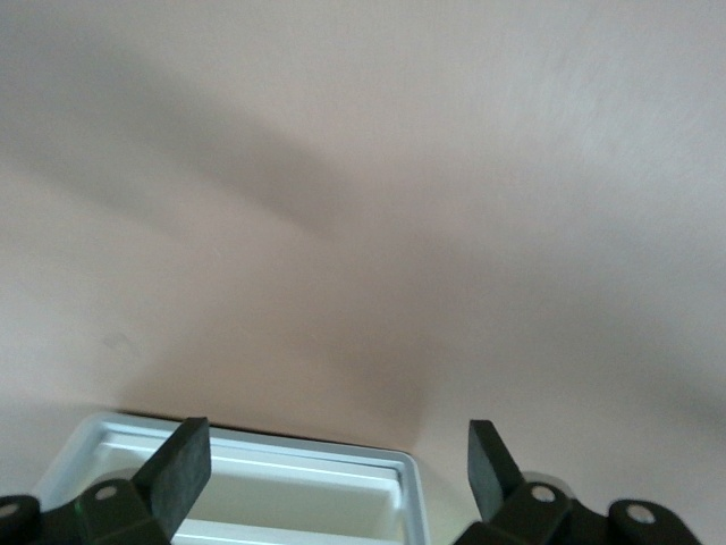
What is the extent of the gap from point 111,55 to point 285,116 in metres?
0.100

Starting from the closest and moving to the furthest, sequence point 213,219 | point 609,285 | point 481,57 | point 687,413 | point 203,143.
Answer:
point 481,57, point 203,143, point 213,219, point 609,285, point 687,413

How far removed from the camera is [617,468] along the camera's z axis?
427 mm

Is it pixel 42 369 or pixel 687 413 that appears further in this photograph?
pixel 687 413

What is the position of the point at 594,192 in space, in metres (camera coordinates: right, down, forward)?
(0.150, -0.056, 0.286)

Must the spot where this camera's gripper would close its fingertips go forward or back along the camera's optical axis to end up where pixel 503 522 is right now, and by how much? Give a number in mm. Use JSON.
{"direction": "back", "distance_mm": 74}

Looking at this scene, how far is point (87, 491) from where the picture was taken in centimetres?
10.5

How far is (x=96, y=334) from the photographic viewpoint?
341mm

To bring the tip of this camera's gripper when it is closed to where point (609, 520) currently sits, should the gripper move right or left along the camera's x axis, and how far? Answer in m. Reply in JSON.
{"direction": "right", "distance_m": 0.066}

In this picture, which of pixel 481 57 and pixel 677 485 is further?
pixel 677 485

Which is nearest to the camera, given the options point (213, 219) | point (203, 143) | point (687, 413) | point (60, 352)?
point (203, 143)

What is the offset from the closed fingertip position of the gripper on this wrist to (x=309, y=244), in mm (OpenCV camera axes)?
(-29, -85, 140)

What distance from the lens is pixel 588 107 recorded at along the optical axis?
0.260 meters

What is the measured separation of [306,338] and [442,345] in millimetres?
107

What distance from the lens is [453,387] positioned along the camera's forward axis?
0.371 meters

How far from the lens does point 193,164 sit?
275mm

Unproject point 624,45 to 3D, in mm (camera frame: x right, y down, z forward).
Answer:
(144, -129, 244)

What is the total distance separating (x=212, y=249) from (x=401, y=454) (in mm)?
253

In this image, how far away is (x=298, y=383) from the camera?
0.367 metres

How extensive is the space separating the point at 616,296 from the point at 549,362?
0.241ft

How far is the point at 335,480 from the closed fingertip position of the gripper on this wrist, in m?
0.262

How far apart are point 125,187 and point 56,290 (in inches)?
4.16

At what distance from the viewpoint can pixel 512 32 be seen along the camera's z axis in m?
0.240

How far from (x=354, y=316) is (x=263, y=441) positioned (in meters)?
0.154

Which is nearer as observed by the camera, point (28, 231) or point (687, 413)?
point (28, 231)

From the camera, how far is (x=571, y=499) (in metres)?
0.105

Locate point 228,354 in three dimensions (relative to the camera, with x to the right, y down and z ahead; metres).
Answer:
(-0.111, 0.062, 0.352)
